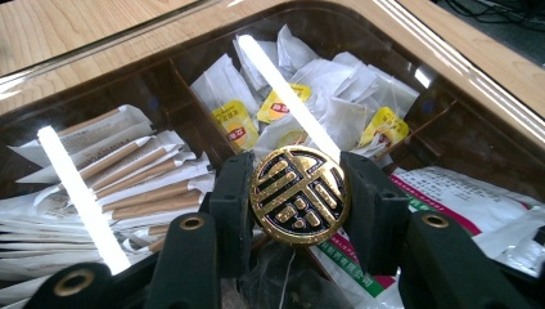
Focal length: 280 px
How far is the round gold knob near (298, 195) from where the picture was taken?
8.9 cm.
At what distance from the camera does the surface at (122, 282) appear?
6.1 cm.
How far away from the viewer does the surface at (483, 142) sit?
16.0 cm.
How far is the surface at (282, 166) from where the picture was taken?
9.4 cm.
